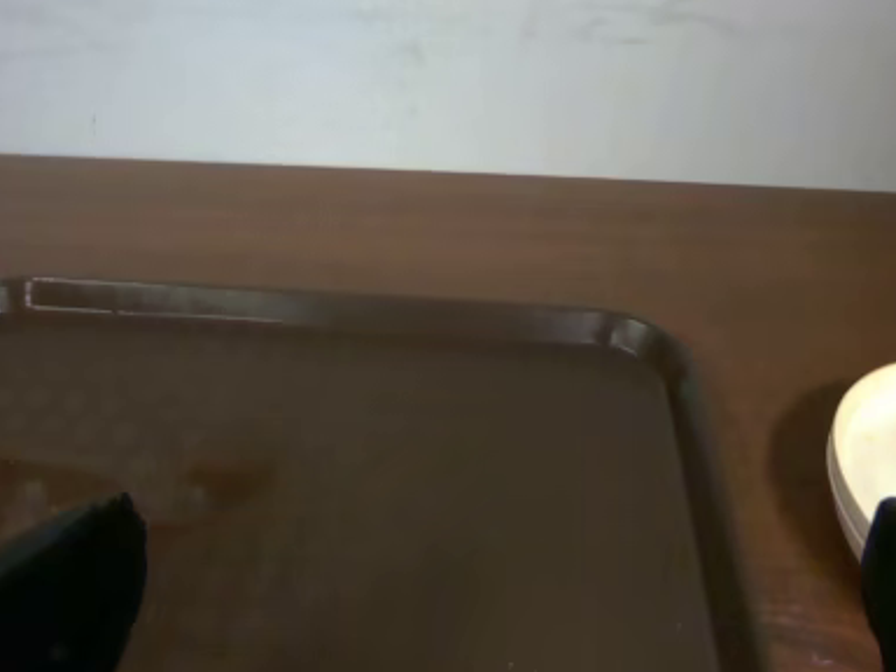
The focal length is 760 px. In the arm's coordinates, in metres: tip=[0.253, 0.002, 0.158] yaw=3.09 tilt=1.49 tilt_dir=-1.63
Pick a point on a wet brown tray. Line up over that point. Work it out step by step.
Wet brown tray: pixel (416, 467)
Going straight down, the gripper lands: below the picture
Error right in the picture ≈ -0.033 m
Error up in the picture ≈ 0.182 m
Picture right, in the arm's axes = (cos(yaw), sin(yaw)) = (cos(3.09), sin(3.09)) = (-0.999, 0.052)
Picture up, in the arm's axes = (-sin(yaw), cos(yaw)) = (-0.052, -0.999)
Move = error right · picture right + error up · picture up = -0.033 · (-0.999, 0.052) + 0.182 · (-0.052, -0.999) = (0.024, -0.184) m
New position = tip + move = (0.253, 0.002) + (0.024, -0.184) = (0.277, -0.182) m
Distance to move = √(0.024² + (-0.184)²) = 0.186 m
Lined up to begin with (within 0.02 m)? 0.186 ≥ 0.02, so no
